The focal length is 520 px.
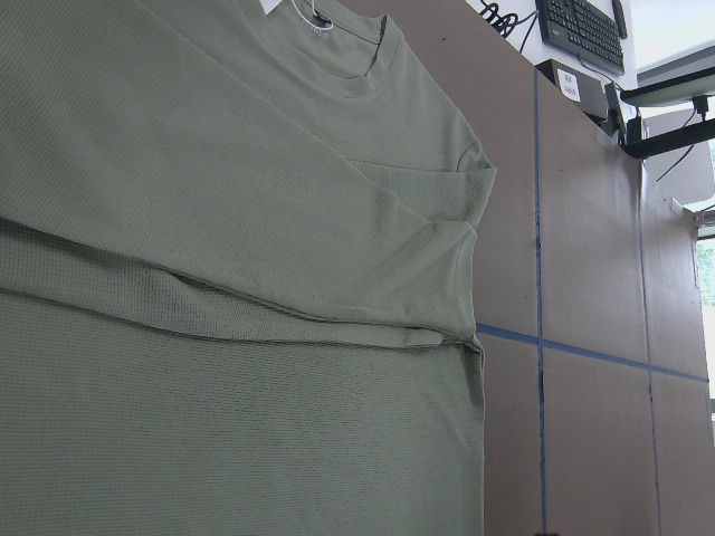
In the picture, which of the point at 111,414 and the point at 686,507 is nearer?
the point at 111,414

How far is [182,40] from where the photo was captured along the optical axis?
0.359 m

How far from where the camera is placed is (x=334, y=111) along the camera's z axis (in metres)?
0.455

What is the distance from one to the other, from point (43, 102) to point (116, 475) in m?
0.214

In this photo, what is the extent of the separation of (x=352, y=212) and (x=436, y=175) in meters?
0.139

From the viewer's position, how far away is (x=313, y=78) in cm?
44.2

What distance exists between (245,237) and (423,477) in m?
0.271

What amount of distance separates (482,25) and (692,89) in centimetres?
49.5

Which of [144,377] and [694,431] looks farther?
[694,431]

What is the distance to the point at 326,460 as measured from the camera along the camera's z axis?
39.5 centimetres

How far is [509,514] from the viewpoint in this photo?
56.0 centimetres

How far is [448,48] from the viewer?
60.2 centimetres

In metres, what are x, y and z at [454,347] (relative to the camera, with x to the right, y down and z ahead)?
(0.098, 0.078, 0.530)

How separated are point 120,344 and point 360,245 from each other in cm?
21.6

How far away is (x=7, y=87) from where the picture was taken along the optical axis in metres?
0.280

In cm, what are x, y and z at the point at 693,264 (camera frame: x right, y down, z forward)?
(80.6, -1.7, 124.6)

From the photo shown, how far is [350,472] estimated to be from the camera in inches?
16.10

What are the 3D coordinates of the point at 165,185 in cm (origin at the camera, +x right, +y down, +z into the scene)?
(-12.4, -5.5, 33.5)

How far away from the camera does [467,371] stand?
541 mm

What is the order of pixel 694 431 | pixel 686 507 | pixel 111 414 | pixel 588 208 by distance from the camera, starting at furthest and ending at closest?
pixel 694 431
pixel 686 507
pixel 588 208
pixel 111 414

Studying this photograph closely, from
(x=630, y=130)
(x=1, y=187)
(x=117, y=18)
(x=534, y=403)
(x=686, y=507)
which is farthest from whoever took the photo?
(x=630, y=130)

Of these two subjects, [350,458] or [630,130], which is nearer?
[350,458]

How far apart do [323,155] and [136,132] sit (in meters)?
0.157
